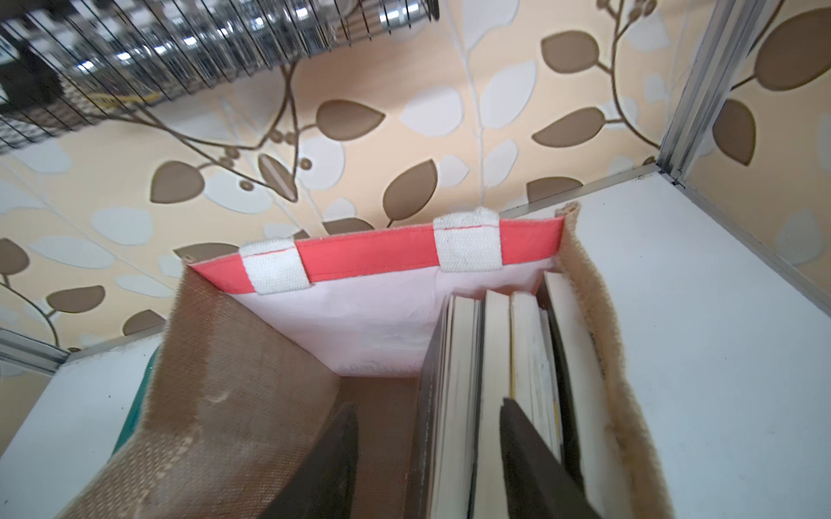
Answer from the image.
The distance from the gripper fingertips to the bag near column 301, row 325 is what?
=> 185 mm
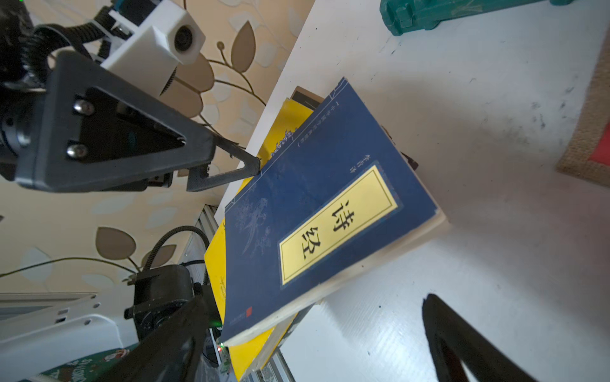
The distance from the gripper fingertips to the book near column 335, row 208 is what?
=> 55 mm
